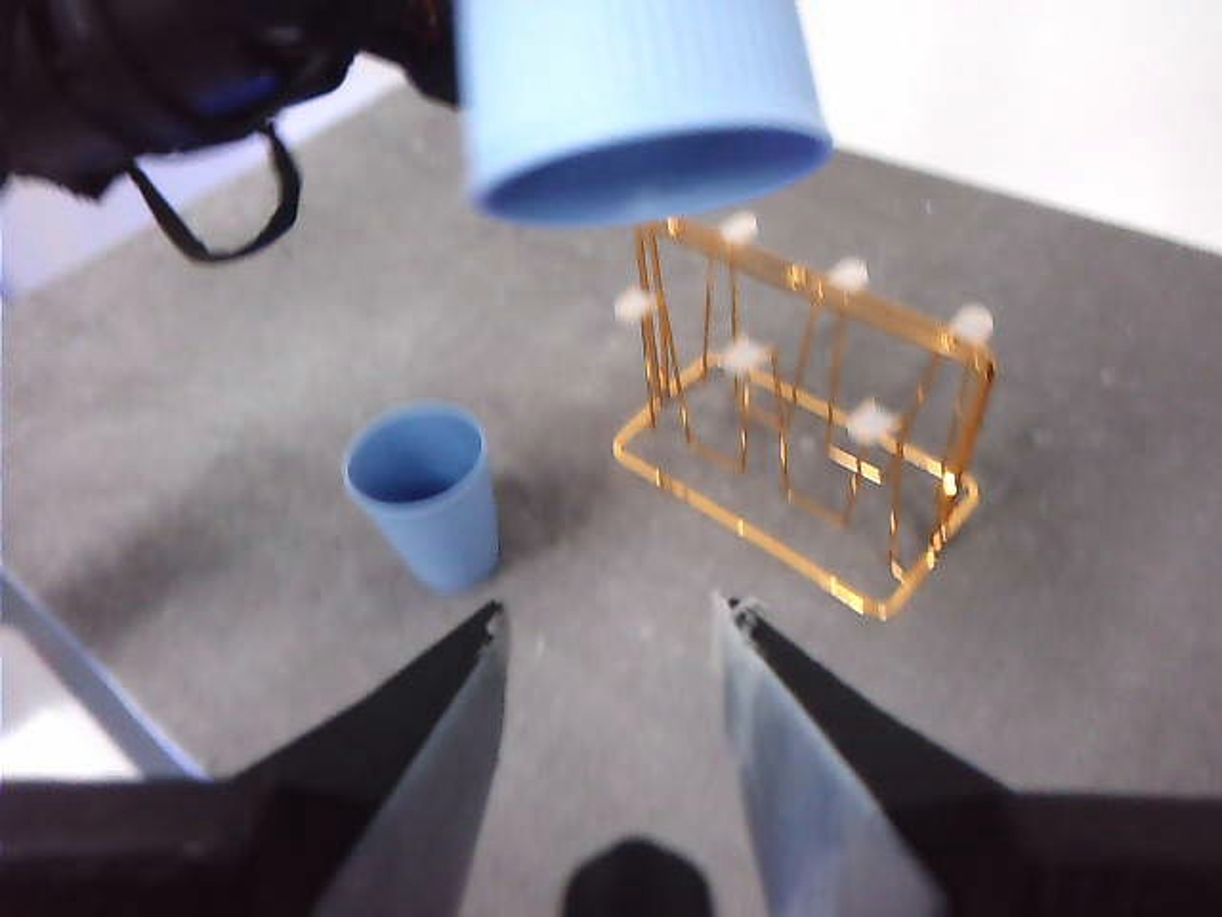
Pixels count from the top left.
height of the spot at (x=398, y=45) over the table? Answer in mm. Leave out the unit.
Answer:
356
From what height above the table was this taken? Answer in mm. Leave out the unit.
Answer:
474
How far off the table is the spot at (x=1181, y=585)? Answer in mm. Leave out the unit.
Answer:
0
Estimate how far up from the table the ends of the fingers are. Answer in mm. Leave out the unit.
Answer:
355
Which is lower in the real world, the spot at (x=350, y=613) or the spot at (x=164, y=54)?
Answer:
spot at (x=350, y=613)
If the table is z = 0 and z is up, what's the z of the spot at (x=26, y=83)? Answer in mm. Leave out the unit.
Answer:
369
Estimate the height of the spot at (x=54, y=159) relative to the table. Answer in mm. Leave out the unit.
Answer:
343
